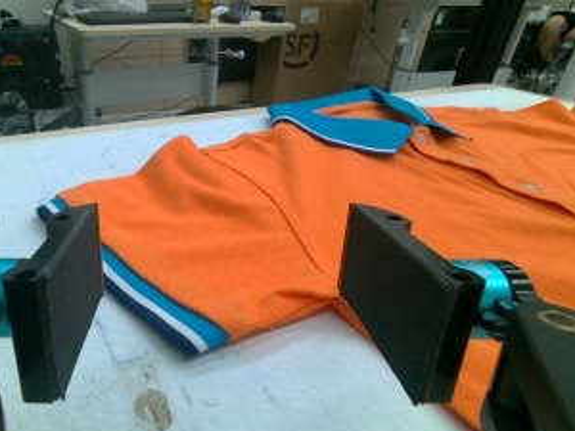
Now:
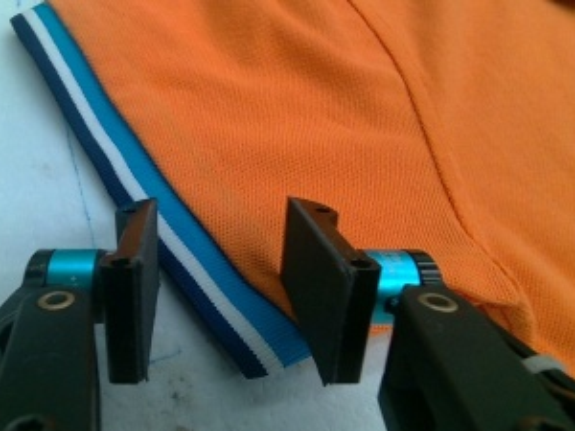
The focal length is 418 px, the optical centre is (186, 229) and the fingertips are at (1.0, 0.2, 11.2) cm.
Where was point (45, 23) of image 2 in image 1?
[56, 206]
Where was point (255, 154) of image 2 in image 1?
[186, 253]
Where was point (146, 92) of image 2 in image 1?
[118, 232]
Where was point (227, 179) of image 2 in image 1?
[169, 265]
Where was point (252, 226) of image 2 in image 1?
[185, 284]
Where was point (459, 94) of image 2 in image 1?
[314, 209]
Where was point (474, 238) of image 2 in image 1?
[326, 274]
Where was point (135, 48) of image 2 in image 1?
[110, 212]
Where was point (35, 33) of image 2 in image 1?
[50, 211]
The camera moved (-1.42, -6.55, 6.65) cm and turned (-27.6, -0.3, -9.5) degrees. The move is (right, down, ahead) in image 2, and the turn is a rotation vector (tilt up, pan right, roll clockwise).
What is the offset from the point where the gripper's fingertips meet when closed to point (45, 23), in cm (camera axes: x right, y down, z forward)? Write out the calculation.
Match in image 1: (56, 206)
Lens distortion: small
Corrected for the turn = (56, 206) rotated by (27.6, 0.3, 9.5) degrees = (61, -46)
Disparity in y = -46 - 23 = -69 px
Pixels from centre = -46 - 229 = -275 px
Depth = (focal length · move down - pixels from centre · move ahead) / disparity = (418 · (-6.55) - (-275) · 6.65) / (-69) = (-2737.9 - (-1828.75)) / (-69) = -909.15 / (-69) = 13.2 cm
Right of the camera = (x - centre x) · depth / focal length = (45 - 186) · 13.2 / 418 = -4.5 cm
Down from the camera = (y - centre y) · depth / focal length = (23 - 229) · 13.2 / 418 = -6.5 cm
Offset = (right, down, depth) - fingertips = (-4.5, -6.5, 13.2) - (1.0, 0.2, 11.2) = (-5.5, -6.7, 2.0) cm
Is that point where the fingertips would close? no
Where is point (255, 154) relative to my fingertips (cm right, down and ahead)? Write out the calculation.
Match in image 1: (186, 253)
Lens distortion: small
Corrected for the turn = (186, 253) rotated by (27.6, 0.3, 9.5) degrees = (202, 41)
Disparity in y = 41 - 154 = -113 px
Pixels from centre = 41 - 229 = -188 px
Depth = (focal length · move down - pixels from centre · move ahead) / disparity = (418 · (-6.55) - (-188) · 6.65) / (-113) = (-2737.9 - (-1250.2)) / (-113) = -1487.7 / (-113) = 13.2 cm
Right of the camera = (x - centre x) · depth / focal length = (255 - 186) · 13.2 / 418 = 2.2 cm
Down from the camera = (y - centre y) · depth / focal length = (154 - 229) · 13.2 / 418 = -2.4 cm
Offset = (right, down, depth) - fingertips = (2.2, -2.4, 13.2) - (1.0, 0.2, 11.2) = (1.2, -2.6, 2.0) cm
Is that point where the fingertips would close? no
